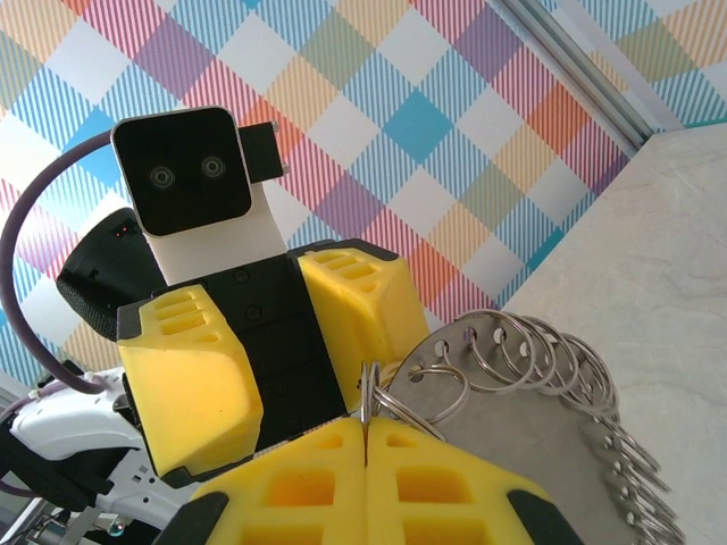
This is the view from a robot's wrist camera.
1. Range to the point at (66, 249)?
700 mm
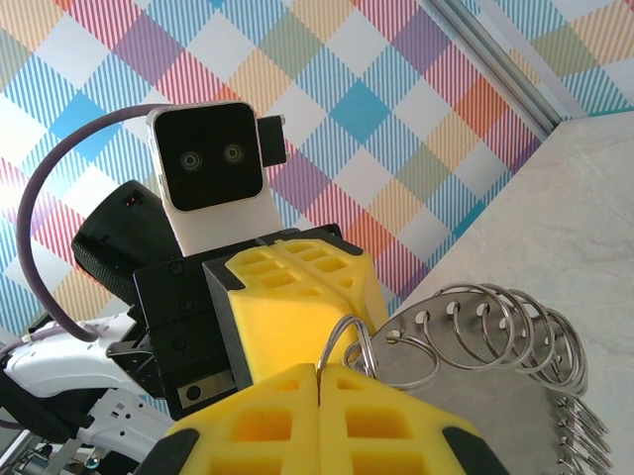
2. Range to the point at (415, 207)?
786 mm
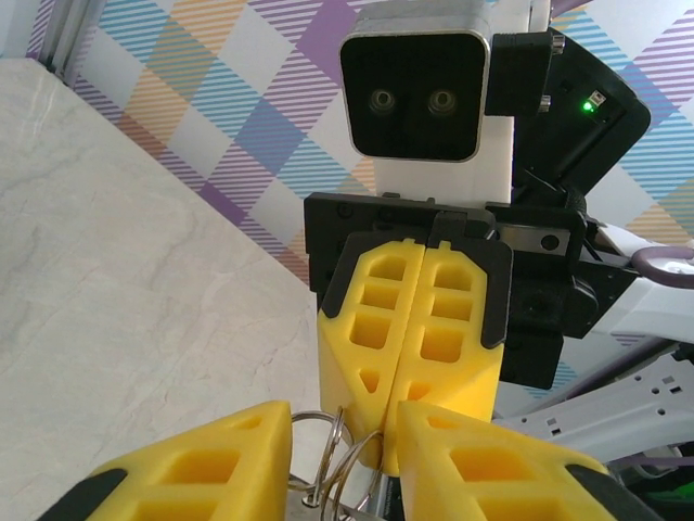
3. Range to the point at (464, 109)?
125 mm
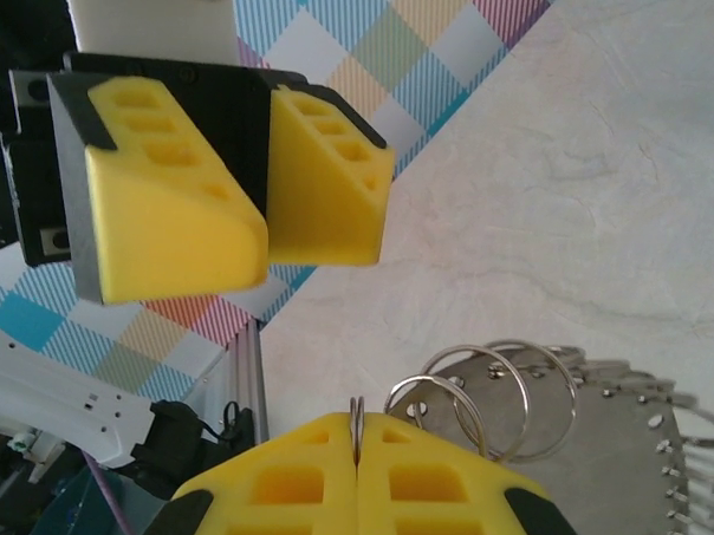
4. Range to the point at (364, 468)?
69 mm
